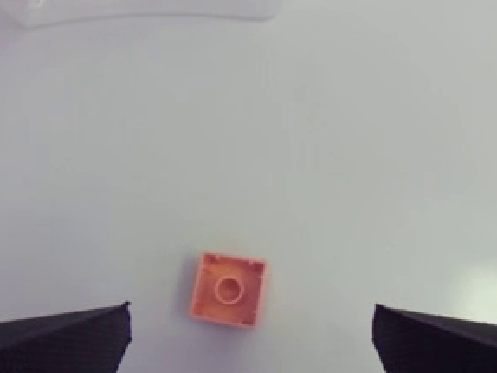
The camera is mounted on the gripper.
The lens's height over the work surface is 8 inches.
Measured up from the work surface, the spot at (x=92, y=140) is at 0 inches.
